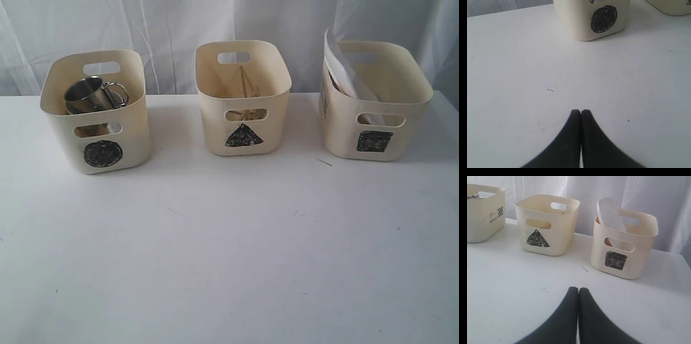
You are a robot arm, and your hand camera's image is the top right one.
How far is it from point (588, 64) over to the white table near (519, 70)? A rough figure will do. Write numbers in words.
Answer: fifteen centimetres
Depth reading at the white table near (519, 70)? A rough figure will do. Write numbers in words.
Answer: thirty-seven centimetres
Give an estimate of the distance between point (532, 74) and point (538, 81). A rough figure will do. Write numbers in words.
Answer: three centimetres
Measure how far point (498, 13) and point (493, 80) are from each other. A rough figure will do. Write numbers in words.
Answer: thirty-eight centimetres
I'd like the distance from the camera to point (538, 81). A rough figure will do. Write numbers in words.
Answer: thirty-three centimetres
For this image, determine the depth of point (493, 80). A rough figure will do. Write numbers in words.
Answer: thirty-five centimetres
